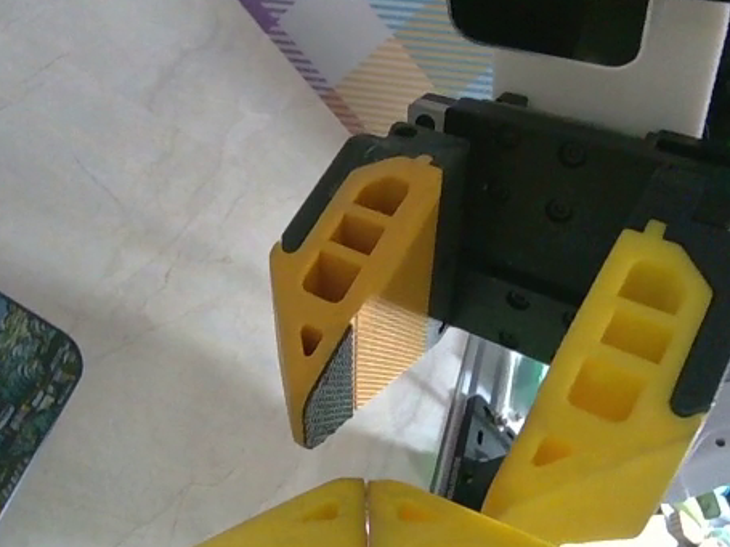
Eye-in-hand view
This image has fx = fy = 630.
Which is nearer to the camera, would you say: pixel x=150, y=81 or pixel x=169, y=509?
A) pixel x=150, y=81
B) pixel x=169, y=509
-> B
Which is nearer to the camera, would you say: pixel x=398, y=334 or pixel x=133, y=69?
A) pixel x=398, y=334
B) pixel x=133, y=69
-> A
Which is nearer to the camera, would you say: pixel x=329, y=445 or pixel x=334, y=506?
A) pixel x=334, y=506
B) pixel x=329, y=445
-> A
